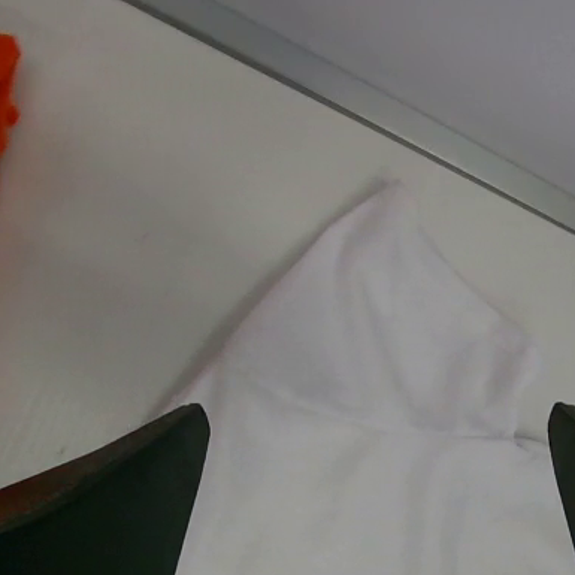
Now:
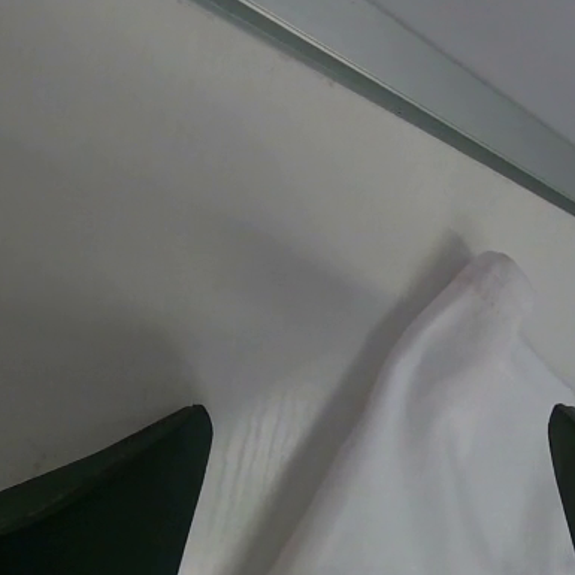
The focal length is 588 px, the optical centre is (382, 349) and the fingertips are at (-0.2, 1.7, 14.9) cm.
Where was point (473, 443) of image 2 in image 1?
[391, 305]
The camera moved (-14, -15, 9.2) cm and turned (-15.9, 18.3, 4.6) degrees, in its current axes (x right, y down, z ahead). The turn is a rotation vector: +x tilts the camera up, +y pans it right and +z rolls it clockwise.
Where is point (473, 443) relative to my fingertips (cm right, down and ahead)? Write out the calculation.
Match in image 1: (391, 305)
Lens distortion: small
Corrected for the turn = (391, 305) rotated by (15.9, -18.3, -4.6) degrees = (179, 132)
Parallax in y = 132 - 443 = -311 px
Pixels from centre = 132 - 349 = -217 px
Depth = (focal length × move down - pixels from centre × move ahead) / parallax = (588 × (-15) - (-217) × 9.2) / (-311) = (-8820 - (-1996.4)) / (-311) = -6823.6 / (-311) = 21.9 cm
Right of the camera = (x - centre x) × depth / focal length = (473 - 382) × 21.9 / 588 = 3.4 cm
Down from the camera = (y - centre y) × depth / focal length = (443 - 349) × 21.9 / 588 = 3.5 cm
From the fingertips = (right, down, depth) - fingertips = (3.4, 3.5, 21.9) - (-0.2, 1.7, 14.9) = (3.6, 1.8, 7.0) cm
If I closed now, would that point be between the fingertips? no
